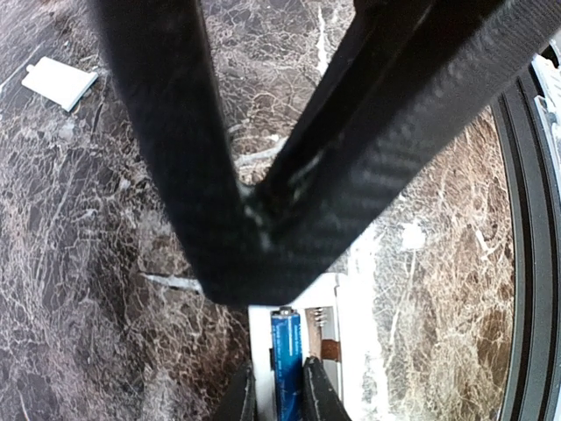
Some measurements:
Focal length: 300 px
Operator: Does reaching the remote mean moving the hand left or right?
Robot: right
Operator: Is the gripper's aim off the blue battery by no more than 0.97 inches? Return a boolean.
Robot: true
